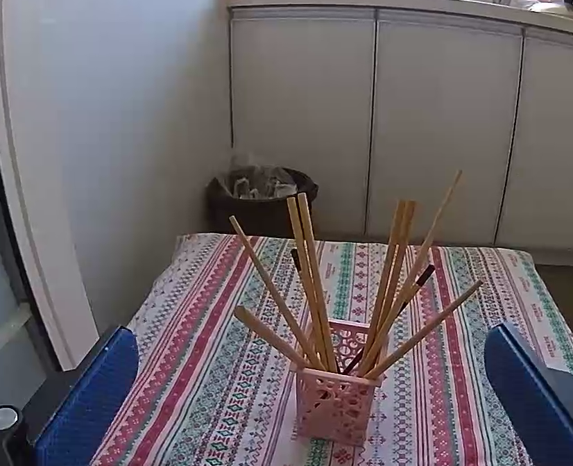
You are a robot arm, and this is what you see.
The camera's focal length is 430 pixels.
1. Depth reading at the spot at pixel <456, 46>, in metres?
0.969 m
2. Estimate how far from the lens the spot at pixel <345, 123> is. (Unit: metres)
1.125 m
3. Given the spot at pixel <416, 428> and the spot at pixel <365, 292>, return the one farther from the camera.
the spot at pixel <365, 292>
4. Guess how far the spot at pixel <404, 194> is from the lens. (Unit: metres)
1.179 m
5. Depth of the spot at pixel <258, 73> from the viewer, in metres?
1.116 m
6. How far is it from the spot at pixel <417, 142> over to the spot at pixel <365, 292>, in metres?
0.650 m
